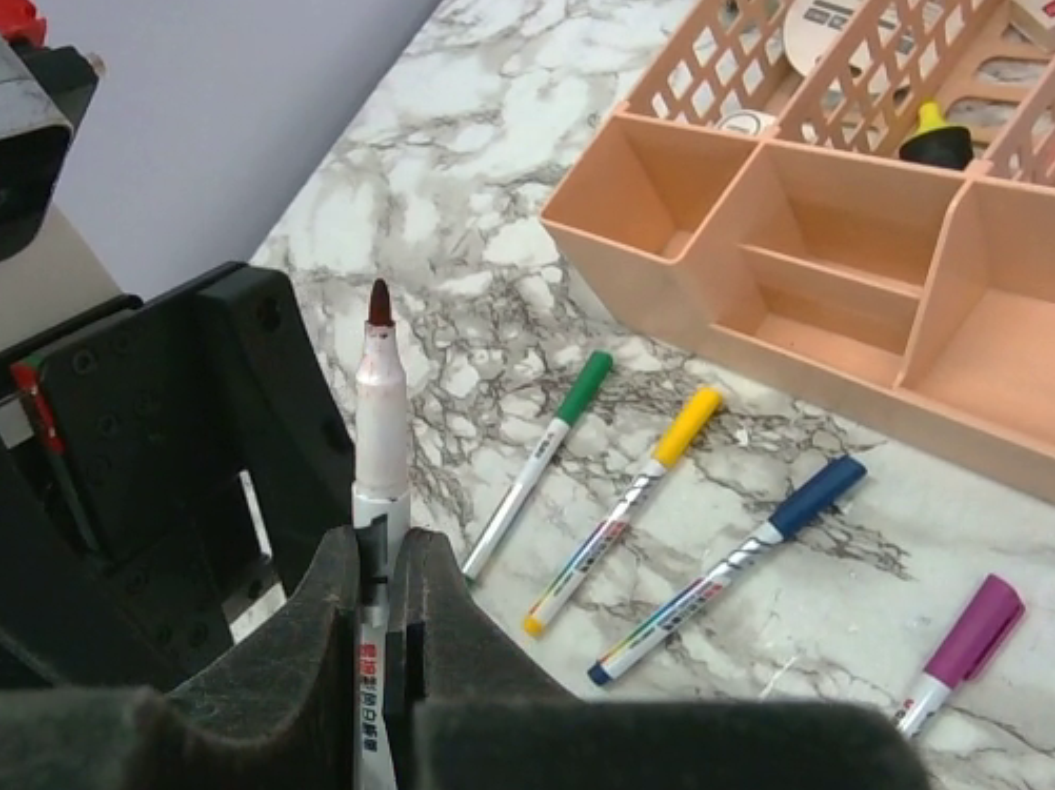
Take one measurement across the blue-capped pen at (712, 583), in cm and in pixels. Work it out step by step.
Physical size ~ 13.9 cm
Opposite edges: (597, 682), (857, 460)
Size in pixels = sqrt((857 - 597)**2 + (682 - 460)**2) = 342 px
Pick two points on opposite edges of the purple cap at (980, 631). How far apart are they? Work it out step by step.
Physical size ~ 4.0 cm
Opposite edges: (944, 683), (1011, 588)
Size in pixels = sqrt((1011 - 944)**2 + (683 - 588)**2) = 116 px
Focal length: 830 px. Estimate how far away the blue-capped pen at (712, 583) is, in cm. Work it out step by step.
Distance = focal length * physical size / size in pixels = 830 * 13.9 / 342 = 33.7 cm
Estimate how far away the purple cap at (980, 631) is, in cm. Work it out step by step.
Distance = focal length * physical size / size in pixels = 830 * 4.0 / 116 = 28.6 cm
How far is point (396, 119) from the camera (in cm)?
66.2
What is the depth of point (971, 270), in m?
0.295
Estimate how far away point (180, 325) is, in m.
0.183
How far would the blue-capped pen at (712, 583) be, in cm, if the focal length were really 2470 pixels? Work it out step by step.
Distance = focal length * physical size / size in pixels = 2470 * 13.9 / 342 = 100.4 cm
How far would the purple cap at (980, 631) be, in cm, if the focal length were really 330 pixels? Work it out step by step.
Distance = focal length * physical size / size in pixels = 330 * 4.0 / 116 = 11.4 cm
